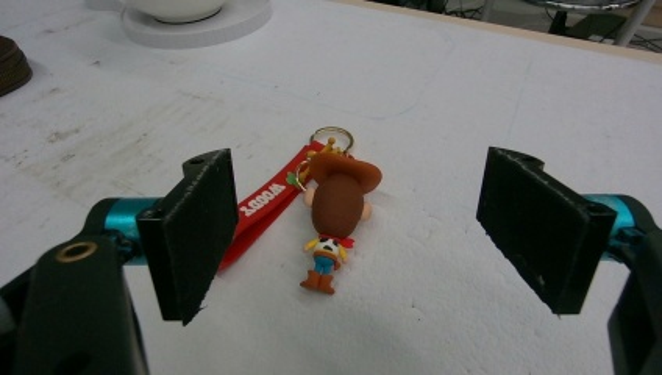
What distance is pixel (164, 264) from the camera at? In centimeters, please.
7.1

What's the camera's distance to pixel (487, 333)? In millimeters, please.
144

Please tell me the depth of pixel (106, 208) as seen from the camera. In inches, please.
3.2

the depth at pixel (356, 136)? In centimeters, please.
23.8

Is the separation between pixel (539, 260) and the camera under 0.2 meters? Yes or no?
Yes

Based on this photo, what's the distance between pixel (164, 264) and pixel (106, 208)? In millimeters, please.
23

